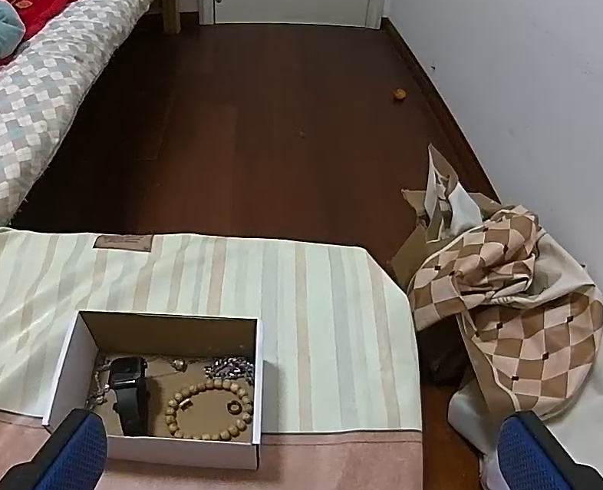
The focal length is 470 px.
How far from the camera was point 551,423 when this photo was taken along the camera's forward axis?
708mm

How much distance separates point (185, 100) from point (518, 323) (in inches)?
54.09

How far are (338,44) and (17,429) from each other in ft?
7.015

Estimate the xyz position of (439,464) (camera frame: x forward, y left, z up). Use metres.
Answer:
(0.816, -0.269, -0.419)

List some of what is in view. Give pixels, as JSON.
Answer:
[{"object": "small dark ring", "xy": [235, 408]}]

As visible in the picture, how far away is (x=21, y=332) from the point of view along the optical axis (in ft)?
1.478

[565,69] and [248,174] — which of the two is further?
[248,174]

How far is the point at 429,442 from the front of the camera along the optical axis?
84.7 cm

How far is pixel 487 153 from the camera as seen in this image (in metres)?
1.325

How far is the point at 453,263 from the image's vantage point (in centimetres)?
80.9

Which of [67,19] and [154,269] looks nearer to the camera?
[154,269]

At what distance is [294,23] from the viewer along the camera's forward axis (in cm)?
228.4

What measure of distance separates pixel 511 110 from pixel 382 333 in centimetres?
95.4

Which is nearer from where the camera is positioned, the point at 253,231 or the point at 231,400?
the point at 231,400

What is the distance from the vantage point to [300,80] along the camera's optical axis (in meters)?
1.823

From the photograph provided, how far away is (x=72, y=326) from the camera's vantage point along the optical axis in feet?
1.291

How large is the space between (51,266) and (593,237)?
37.91 inches

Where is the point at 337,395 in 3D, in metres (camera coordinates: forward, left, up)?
(0.443, -0.035, -0.145)
